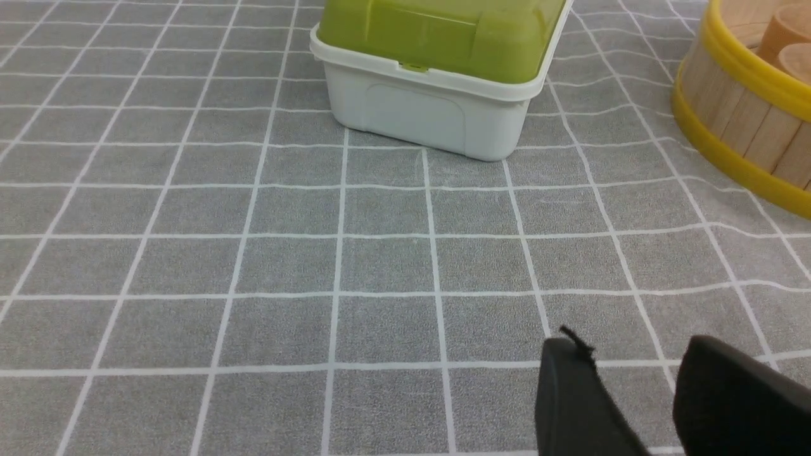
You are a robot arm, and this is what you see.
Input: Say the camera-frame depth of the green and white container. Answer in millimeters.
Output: Close to 293 mm.
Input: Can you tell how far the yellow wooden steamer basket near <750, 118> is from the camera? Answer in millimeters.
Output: 323 mm from the camera.
